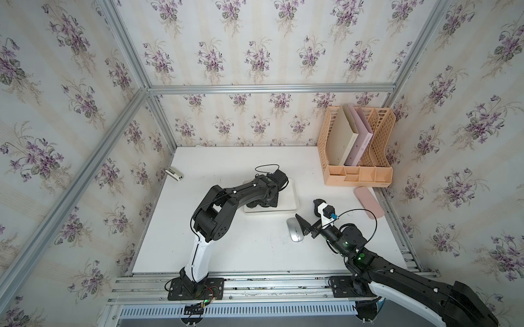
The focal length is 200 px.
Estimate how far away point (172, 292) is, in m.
0.733
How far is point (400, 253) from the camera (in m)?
0.836
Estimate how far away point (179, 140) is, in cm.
122.6
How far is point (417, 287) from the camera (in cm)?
49.6
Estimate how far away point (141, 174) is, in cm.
94.1
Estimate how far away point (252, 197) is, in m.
0.644
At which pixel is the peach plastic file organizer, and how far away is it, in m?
(374, 168), 1.015 m
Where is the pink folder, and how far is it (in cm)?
(364, 137), 88.2 cm
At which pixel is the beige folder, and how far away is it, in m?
(341, 136), 1.018 m
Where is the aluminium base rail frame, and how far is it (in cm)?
(299, 299), 72.6 cm
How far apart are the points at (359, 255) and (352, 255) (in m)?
0.053
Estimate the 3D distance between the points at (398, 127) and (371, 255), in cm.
68.8
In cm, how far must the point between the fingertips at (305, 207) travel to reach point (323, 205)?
11.4
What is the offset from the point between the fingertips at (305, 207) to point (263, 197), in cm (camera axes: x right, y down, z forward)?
-16.0, -4.9, -7.0
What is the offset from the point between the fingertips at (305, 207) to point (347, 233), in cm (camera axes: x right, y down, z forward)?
9.5, 4.5, -16.1
